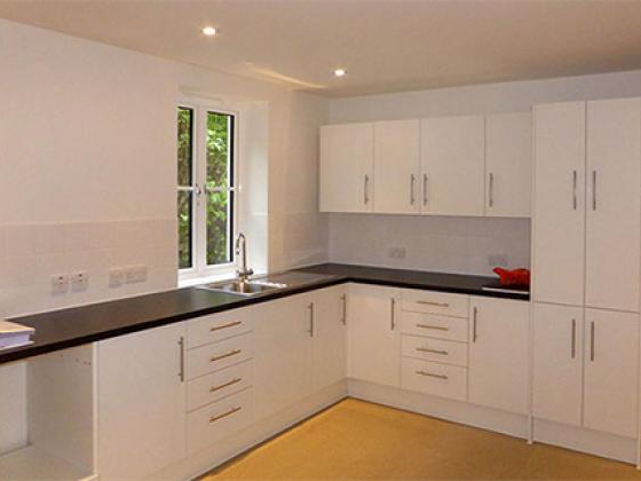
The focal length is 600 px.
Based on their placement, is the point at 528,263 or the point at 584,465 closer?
the point at 584,465

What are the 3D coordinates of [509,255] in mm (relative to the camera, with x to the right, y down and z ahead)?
(1351, 110, 4289)

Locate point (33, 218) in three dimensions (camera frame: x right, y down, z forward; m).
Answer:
(-1.41, -0.11, 2.98)

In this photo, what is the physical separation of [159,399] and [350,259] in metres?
2.43

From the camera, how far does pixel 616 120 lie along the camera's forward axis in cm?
333

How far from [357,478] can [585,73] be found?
290 cm

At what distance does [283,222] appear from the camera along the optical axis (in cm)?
465

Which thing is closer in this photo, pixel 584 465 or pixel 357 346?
pixel 584 465

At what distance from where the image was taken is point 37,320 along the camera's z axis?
287cm

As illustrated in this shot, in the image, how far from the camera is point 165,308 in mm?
3147

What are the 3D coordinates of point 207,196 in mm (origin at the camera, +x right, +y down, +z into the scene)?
(-796, -311, 4259)

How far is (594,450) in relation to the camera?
11.6ft

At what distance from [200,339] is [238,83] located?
188cm

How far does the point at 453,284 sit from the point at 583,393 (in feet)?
3.31

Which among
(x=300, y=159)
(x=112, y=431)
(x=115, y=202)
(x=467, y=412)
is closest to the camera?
(x=112, y=431)

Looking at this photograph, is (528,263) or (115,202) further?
(528,263)

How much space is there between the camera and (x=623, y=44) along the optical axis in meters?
3.18

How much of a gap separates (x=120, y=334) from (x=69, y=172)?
0.96 meters

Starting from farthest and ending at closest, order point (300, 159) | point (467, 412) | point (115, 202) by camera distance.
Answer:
point (300, 159) → point (467, 412) → point (115, 202)

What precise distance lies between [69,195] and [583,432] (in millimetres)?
3191

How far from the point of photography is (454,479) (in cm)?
321

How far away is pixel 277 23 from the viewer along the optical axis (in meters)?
2.84

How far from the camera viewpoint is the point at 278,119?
4545 mm
